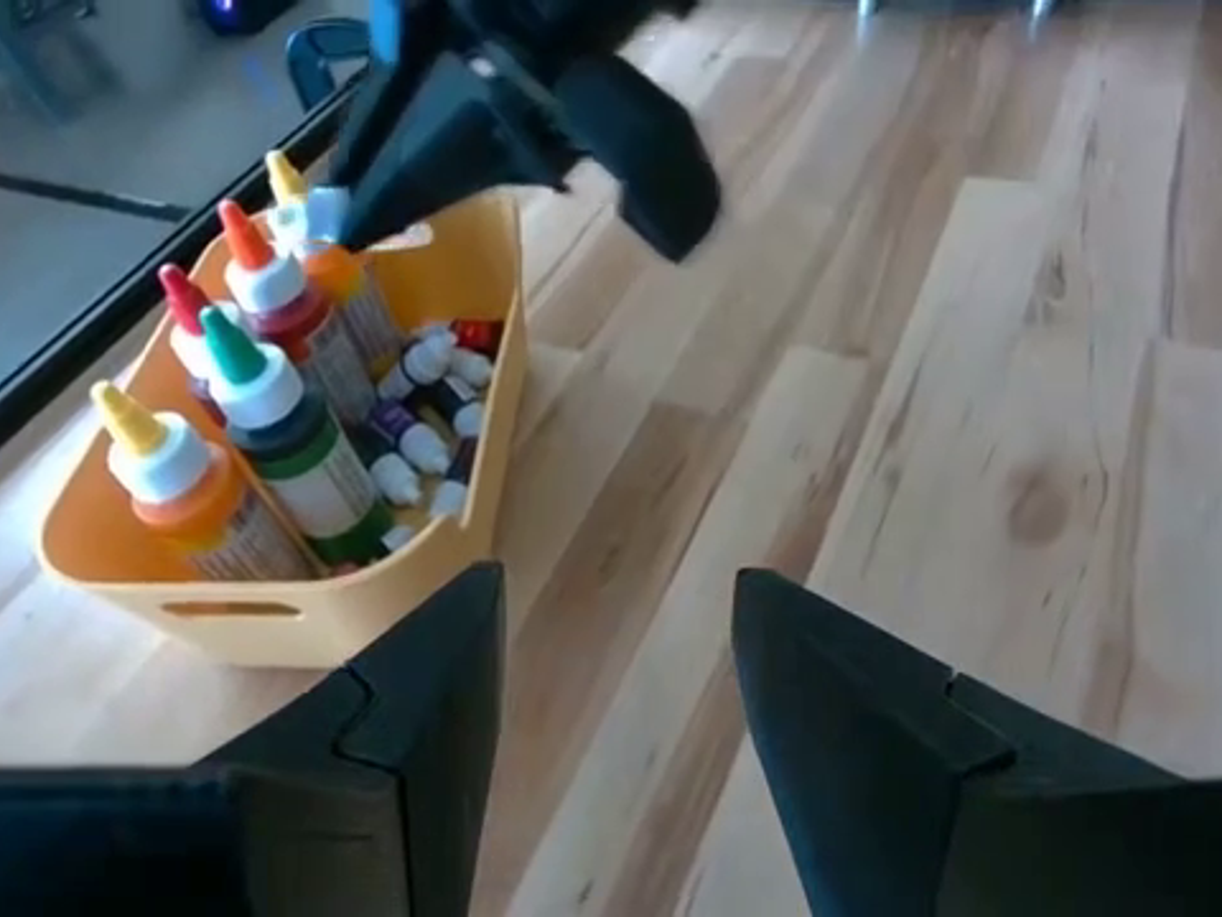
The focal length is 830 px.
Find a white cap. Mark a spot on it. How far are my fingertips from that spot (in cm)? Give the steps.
Where the fingertips would meet: pixel (634, 613), depth ~ 11.0 cm
White cap: pixel (159, 475), depth ~ 25.8 cm
Ahead = object depth - fingertip depth = 25.8 - 11.0 = 14.8 cm
Right of the fingertips ~ -13.5 cm
Down from the fingertips ~ -1.7 cm
Total distance = sqrt(ahead**2 + right**2 + down**2) = sqrt(14.8**2 + (-13.5)**2 + (-1.7)**2) = 20.1 cm
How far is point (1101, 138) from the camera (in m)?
0.423
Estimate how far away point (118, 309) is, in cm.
48.4
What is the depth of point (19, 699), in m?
0.328
